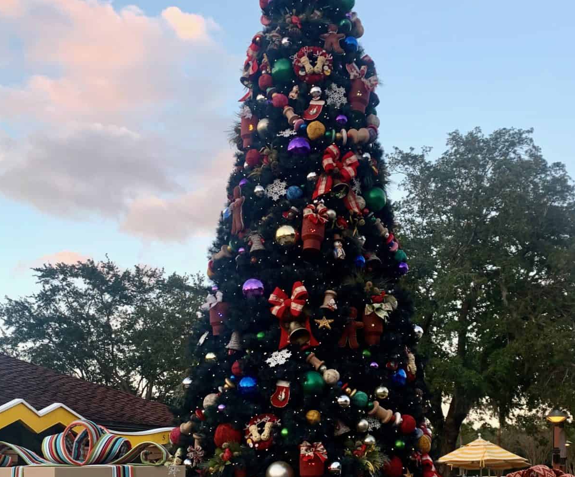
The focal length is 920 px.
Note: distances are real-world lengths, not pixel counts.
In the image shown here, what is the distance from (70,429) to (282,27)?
5.01 meters

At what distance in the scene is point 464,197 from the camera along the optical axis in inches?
1109

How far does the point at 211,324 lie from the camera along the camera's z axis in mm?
10180

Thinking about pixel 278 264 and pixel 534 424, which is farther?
pixel 534 424

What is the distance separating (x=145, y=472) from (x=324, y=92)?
14.6ft

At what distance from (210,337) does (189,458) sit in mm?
1311

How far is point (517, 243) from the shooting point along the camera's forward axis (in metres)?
27.8

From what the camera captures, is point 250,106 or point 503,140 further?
point 503,140

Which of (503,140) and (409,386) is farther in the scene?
(503,140)

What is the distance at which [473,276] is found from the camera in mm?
26756

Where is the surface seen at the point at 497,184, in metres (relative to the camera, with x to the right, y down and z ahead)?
(6.39, -1.64, 27.70)

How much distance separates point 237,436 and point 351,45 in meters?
4.54

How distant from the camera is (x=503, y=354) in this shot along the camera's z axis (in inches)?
1023

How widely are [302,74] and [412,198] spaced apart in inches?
758

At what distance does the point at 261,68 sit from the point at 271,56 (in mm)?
236

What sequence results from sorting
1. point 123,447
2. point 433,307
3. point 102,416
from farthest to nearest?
point 433,307 > point 102,416 > point 123,447

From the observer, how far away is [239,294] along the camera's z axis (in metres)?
9.98

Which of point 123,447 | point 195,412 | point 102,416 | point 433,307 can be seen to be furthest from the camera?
point 433,307

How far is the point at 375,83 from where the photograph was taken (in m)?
10.7

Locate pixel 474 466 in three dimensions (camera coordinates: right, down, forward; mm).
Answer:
(5096, 6193, 25225)

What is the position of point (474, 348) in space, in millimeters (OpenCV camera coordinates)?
(5551, 3254, 27239)

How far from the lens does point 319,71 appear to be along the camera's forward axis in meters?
10.2

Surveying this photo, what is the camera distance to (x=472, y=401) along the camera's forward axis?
27.7m
